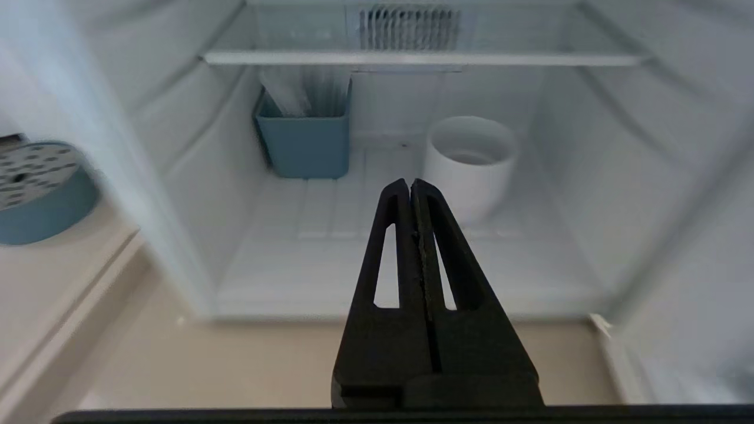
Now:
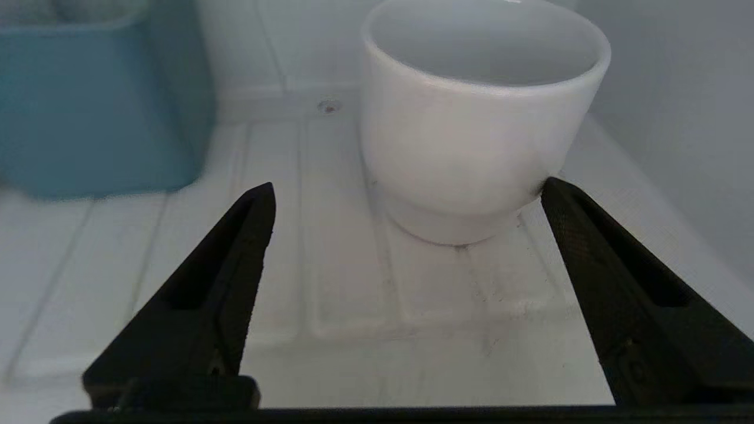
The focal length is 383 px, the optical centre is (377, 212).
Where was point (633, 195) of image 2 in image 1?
[545, 197]
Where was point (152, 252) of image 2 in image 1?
[332, 202]
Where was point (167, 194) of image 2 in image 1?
[333, 179]
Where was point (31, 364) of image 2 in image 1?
[297, 234]
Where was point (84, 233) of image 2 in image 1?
[303, 193]
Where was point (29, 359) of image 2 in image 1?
[296, 233]
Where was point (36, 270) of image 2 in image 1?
[288, 205]
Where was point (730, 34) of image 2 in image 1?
[579, 131]
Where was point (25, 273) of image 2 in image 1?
[285, 205]
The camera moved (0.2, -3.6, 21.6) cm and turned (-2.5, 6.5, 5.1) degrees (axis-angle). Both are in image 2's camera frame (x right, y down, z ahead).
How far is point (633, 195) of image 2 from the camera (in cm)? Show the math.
Same point in image 1: (545, 197)
Lens distortion: small
With the camera's turn undone = (545, 197) rotated by (2.5, -6.5, -5.1) degrees = (493, 169)
Shift in x = 493 − 633 = -140 px
Pixels from centre = 493 − 377 = 116 px
Depth = (focal length × move right − pixels from centre × move ahead) / shift = (383 × 0.2 − 116 × 21.6) / (-140) = (76.6 − 2505.6) / (-140) = -2429 / (-140) = 17.4 cm
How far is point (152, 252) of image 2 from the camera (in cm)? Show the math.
Same point in image 1: (332, 202)
Lens distortion: small
With the camera's turn undone = (332, 202) rotated by (2.5, -6.5, -5.1) degrees = (286, 191)
Shift in x = 286 − 152 = 134 px
Pixels from centre = 286 − 377 = -91 px
Depth = (focal length × move right − pixels from centre × move ahead) / shift = (383 × 0.2 − (-91) × 21.6) / 134 = (76.6 − (-1965.6)) / 134 = 2042.2 / 134 = 15.2 cm
